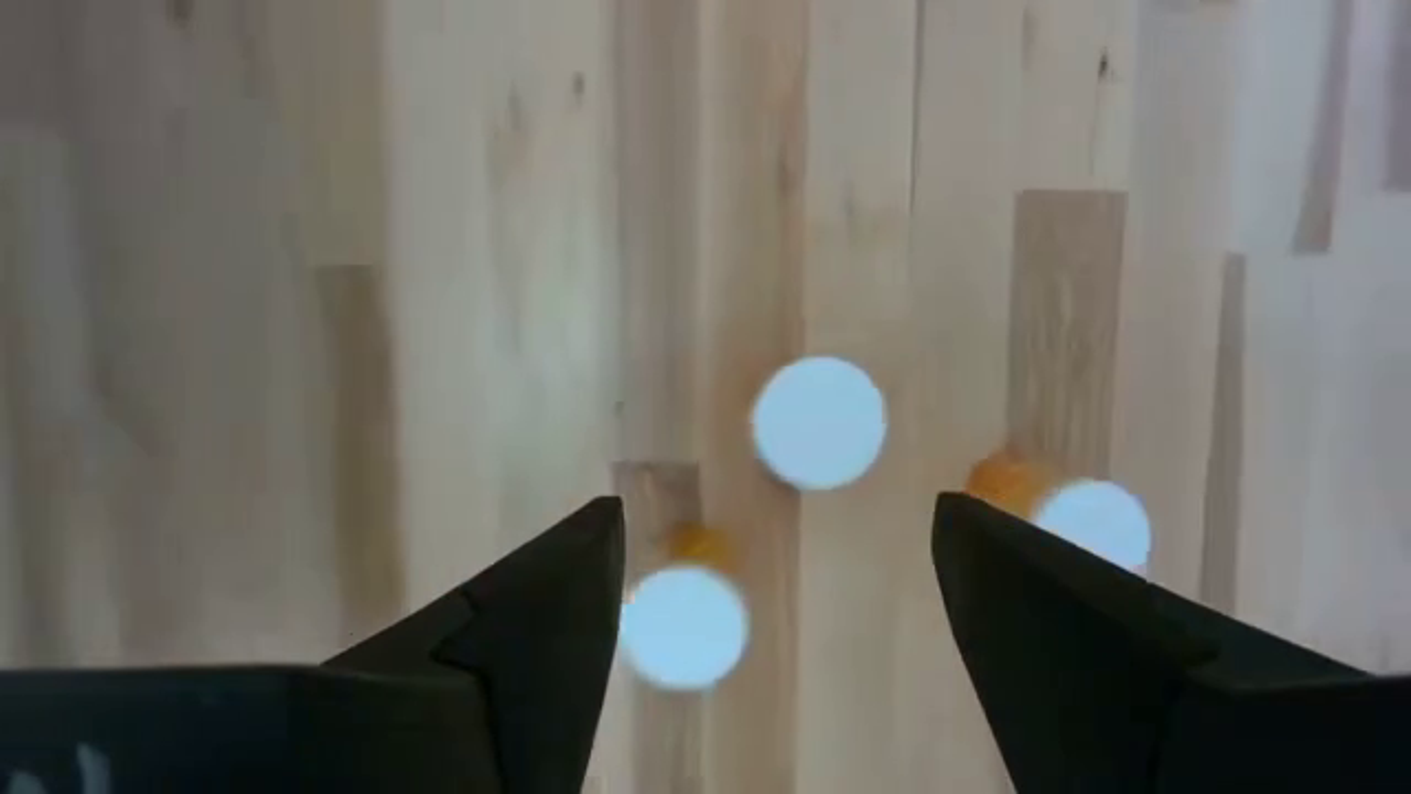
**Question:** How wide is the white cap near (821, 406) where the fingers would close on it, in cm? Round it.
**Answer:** I'd estimate 4 centimeters.

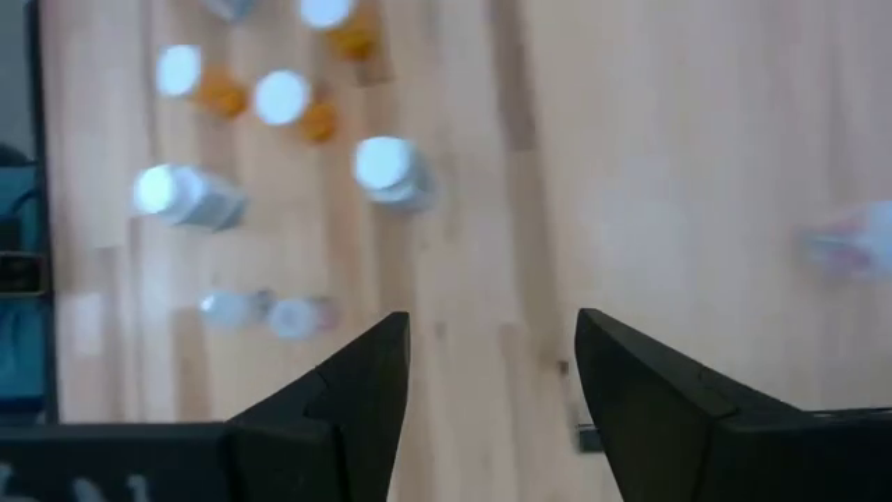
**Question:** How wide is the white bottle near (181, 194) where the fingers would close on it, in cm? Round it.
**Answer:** I'd estimate 5 centimeters.

